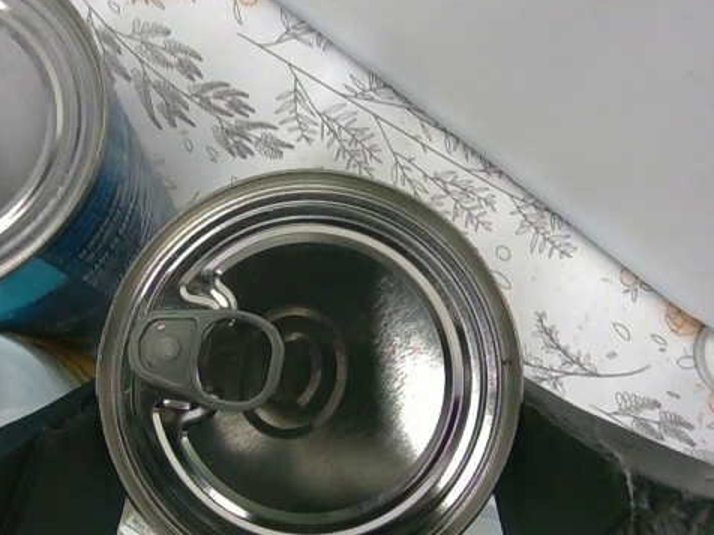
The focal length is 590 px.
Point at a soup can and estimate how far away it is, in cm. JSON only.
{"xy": [311, 378], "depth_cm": 12.0}
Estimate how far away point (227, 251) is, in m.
0.121
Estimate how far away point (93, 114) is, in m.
0.127
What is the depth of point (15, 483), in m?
0.084
